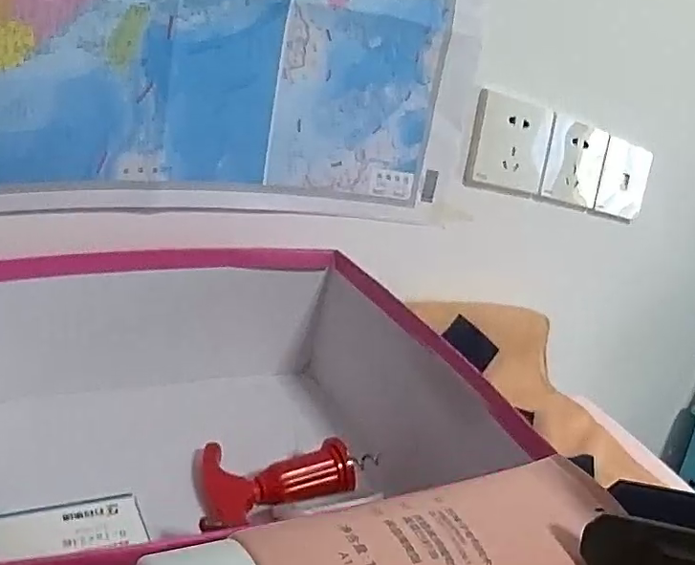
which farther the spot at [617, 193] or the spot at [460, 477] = The spot at [617, 193]
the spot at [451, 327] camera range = 20.2 in
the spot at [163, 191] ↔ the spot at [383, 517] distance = 12.3 in
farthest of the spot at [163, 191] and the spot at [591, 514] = The spot at [163, 191]
